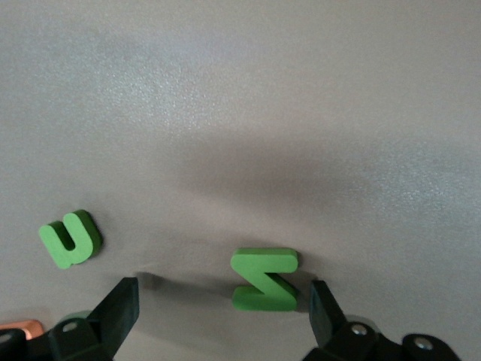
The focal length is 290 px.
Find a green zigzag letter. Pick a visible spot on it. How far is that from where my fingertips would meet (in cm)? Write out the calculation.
Where the fingertips would meet: at (224, 293), depth ≈ 16.4 cm
Green zigzag letter: at (271, 293), depth ≈ 14.1 cm
Forward = object depth - fingertip depth = 14.1 - 16.4 = -2.3 cm
Right of the fingertips ≈ 2.4 cm
Down from the fingertips ≈ -0.9 cm
Distance = √(forward² + right² + down²) = √((-2.3)² + 2.4² + (-0.9)²) = 3.4 cm
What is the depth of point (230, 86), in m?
0.13
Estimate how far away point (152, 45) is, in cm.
13.2
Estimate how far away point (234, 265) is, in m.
0.14
